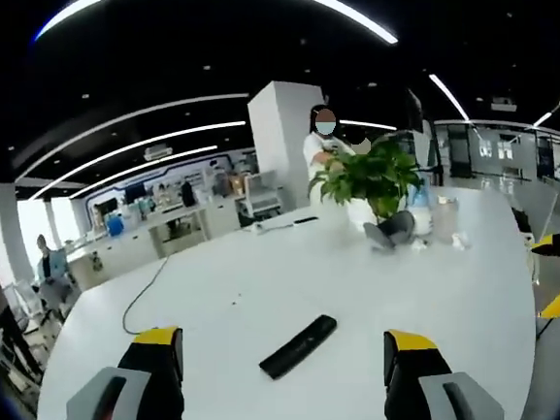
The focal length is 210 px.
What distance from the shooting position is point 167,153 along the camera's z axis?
437.8 cm

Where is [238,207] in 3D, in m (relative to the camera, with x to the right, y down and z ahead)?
(-0.551, -0.042, 2.682)

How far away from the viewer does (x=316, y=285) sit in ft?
1.446

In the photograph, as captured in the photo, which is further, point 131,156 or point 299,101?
point 131,156

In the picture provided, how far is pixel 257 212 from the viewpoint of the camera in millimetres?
2672

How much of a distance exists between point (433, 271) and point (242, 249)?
2.098 ft

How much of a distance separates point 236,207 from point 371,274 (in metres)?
2.341

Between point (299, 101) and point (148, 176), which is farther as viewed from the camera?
point (148, 176)

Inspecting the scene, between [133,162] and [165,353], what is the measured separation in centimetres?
547.5

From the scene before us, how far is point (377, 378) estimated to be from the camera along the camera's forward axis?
180 mm

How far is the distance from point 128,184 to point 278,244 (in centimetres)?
477.7

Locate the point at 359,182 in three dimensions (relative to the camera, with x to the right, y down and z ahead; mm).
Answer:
(239, -85, 585)

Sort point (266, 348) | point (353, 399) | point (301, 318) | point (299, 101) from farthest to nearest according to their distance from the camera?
1. point (299, 101)
2. point (301, 318)
3. point (266, 348)
4. point (353, 399)

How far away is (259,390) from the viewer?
0.663ft

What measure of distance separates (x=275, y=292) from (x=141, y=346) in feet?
1.337

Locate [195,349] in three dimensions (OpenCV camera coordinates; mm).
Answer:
(-161, 255, 294)

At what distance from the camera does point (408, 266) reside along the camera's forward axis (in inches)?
16.37

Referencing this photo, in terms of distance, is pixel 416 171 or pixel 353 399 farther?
pixel 416 171

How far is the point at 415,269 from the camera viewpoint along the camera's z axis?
1.294 feet

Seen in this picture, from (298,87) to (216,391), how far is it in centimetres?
345.9

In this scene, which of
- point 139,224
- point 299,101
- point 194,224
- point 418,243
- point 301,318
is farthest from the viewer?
point 194,224

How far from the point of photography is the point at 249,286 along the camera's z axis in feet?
1.624

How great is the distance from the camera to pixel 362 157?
600 millimetres
